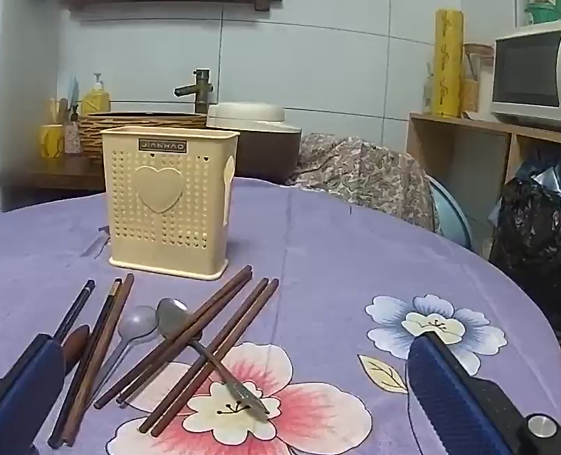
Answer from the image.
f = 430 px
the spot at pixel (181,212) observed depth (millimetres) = 433
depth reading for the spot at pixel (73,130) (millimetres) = 1224
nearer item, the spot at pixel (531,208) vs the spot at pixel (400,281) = spot at pixel (400,281)
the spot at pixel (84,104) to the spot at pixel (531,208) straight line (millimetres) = 1327
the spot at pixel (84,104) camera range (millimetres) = 1278
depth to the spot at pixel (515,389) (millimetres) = 286
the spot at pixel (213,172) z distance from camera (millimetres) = 415
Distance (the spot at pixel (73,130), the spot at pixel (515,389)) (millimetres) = 1339
